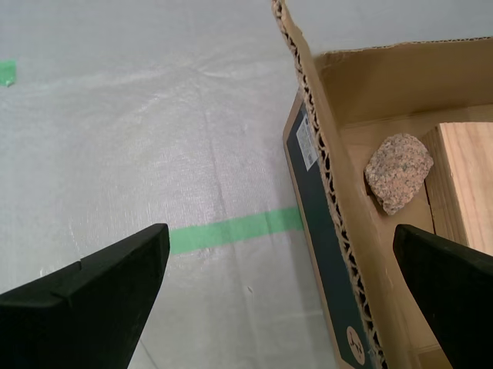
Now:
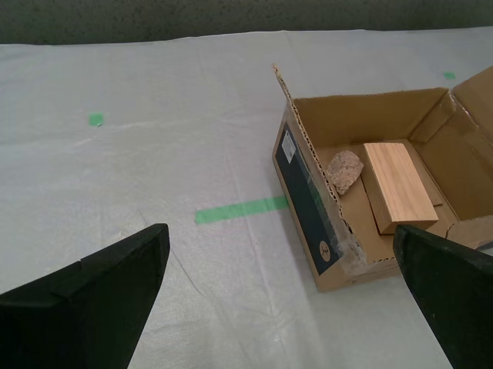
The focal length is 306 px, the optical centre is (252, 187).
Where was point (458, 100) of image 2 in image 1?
out of view
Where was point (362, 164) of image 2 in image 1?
[431, 161]
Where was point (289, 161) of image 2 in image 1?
[307, 168]
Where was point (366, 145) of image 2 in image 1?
[442, 127]
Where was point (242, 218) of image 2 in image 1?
[229, 246]
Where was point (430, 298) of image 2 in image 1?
on the gripper
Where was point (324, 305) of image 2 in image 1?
out of view
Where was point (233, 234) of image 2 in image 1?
[214, 274]
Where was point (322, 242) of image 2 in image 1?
[351, 329]
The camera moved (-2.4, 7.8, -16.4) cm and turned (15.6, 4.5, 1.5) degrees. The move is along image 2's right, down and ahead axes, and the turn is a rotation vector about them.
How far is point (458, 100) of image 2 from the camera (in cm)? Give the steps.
In image 1: out of view, so can't triangulate
Depth by eye ≈ 41.0 cm
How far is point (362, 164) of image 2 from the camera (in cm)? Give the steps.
In image 1: (431, 161)
Lens distortion: small
Without the rotation = (431, 161) rotated by (-15.6, -4.5, -1.5) degrees = (402, 240)
Disparity in y = 240 - 164 = 76 px
Pixels from centre = 240 - 187 = 53 px
Depth = (focal length * move down - pixels from centre * move ahead) / disparity = (306 * 7.8 - 53 * (-16.4)) / 76 = (2386.8 - (-869.2)) / 76 = 3256 / 76 = 42.8 cm
